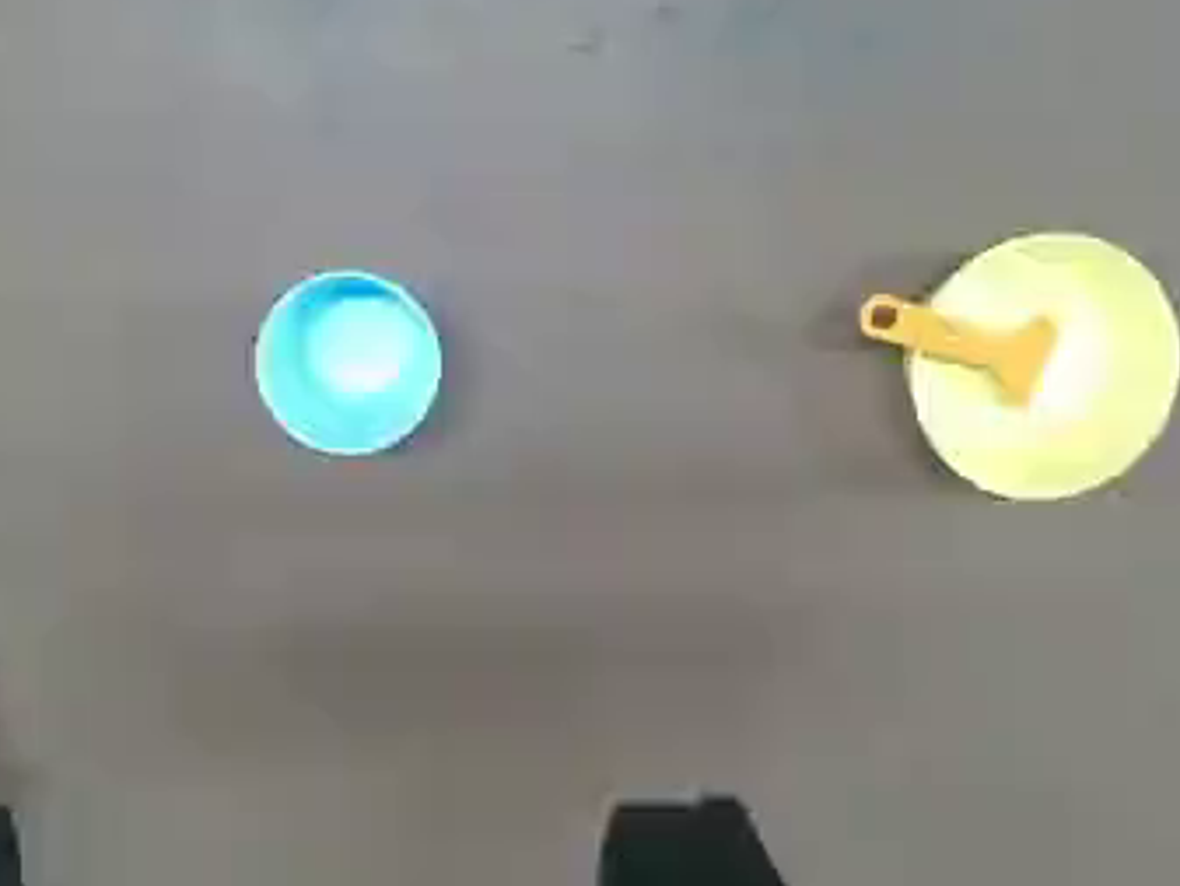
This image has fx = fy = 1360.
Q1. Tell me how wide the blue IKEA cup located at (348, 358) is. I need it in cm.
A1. 8.1 centimeters

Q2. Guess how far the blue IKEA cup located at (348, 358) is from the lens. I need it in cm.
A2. 63.6 centimeters

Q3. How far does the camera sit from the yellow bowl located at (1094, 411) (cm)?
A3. 62.5 centimeters

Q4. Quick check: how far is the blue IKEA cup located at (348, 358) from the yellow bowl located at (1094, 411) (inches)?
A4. 13.7 inches

